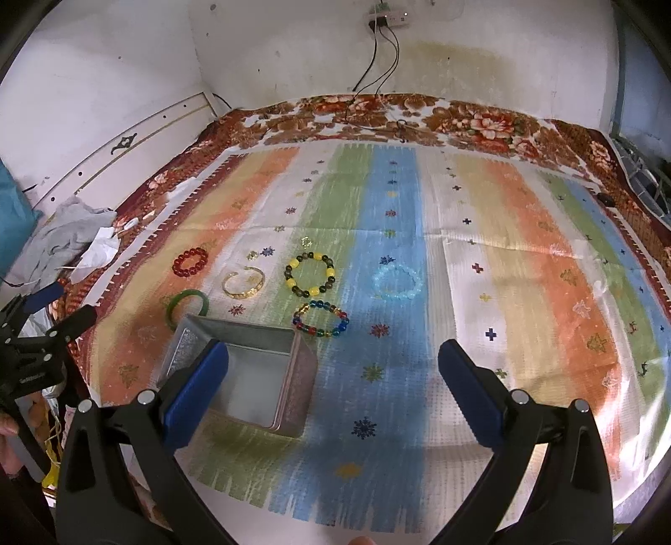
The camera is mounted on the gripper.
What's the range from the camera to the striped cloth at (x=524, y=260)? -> Close to 345 mm.
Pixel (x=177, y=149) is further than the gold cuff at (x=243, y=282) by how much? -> Roughly 553 mm farther from the camera.
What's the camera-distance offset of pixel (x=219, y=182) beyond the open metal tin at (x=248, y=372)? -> About 380 mm.
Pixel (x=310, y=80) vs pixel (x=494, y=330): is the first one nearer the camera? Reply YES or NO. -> NO
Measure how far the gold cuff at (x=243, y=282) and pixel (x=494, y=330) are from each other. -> 356 mm or so.
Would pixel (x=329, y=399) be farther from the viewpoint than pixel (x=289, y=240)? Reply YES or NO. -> NO
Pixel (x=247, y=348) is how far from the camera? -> Approximately 278 mm.
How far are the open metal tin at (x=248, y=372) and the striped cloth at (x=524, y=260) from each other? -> That's roughly 441 mm.
